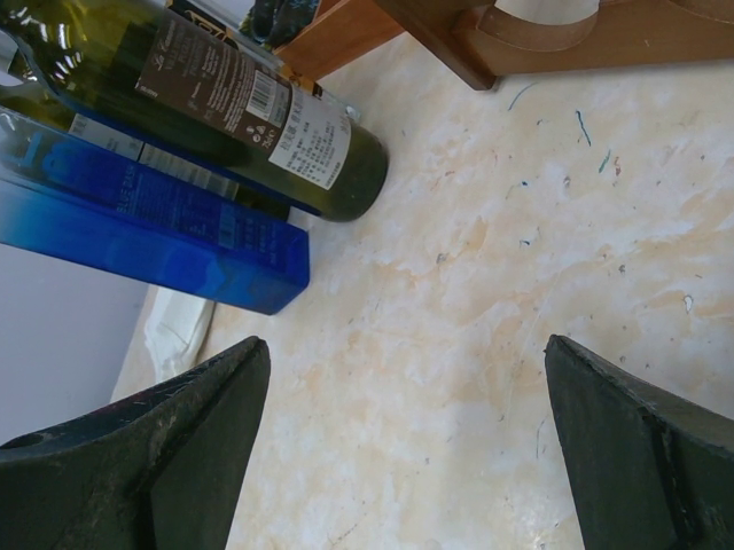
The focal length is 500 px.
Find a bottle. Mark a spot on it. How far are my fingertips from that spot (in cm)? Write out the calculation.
Where the fingertips would meet: pixel (407, 347), depth ≈ 14.9 cm
Bottle: pixel (37, 191), depth ≈ 29.2 cm
Ahead = object depth − fingertip depth = 29.2 − 14.9 = 14.3 cm
Right of the fingertips ≈ -22.5 cm
Down from the fingertips ≈ -7.2 cm
Total distance = √(ahead² + right² + down²) = √(14.3² + (-22.5)² + (-7.2)²) = 27.6 cm
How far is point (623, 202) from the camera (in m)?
0.213
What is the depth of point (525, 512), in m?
0.203
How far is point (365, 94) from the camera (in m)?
0.422
